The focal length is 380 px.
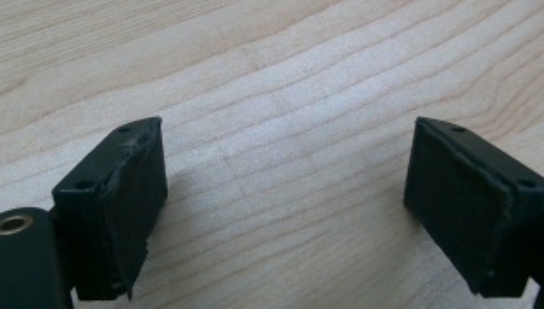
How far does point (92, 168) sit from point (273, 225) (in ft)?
0.164

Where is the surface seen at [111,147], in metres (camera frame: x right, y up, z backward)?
(-0.032, 0.001, -0.074)

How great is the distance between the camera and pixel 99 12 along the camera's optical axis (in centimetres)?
13.1

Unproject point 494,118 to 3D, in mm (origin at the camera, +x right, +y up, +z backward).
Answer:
(69, 11, -118)

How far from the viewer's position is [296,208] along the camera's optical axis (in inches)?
4.04

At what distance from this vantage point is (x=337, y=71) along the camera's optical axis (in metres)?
0.123

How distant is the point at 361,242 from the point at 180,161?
55mm

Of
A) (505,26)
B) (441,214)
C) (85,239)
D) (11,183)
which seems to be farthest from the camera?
(505,26)

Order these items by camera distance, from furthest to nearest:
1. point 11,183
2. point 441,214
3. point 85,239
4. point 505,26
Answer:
point 505,26 > point 11,183 > point 441,214 > point 85,239

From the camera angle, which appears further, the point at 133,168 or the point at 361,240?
the point at 361,240

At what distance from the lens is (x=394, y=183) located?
10.7 cm

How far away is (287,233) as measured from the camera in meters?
0.100

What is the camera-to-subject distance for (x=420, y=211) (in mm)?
92

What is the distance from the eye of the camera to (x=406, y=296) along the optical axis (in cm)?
9.4

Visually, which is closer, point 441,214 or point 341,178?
point 441,214

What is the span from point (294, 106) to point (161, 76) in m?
0.044

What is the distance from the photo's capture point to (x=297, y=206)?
10.3 cm

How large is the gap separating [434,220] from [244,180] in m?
0.049

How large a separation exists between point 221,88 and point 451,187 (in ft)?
0.237

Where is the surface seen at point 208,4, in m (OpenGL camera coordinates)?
(-0.023, 0.054, -0.134)

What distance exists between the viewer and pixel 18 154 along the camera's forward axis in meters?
0.106

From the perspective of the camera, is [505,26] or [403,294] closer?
[403,294]

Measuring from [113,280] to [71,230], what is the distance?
0.039 feet
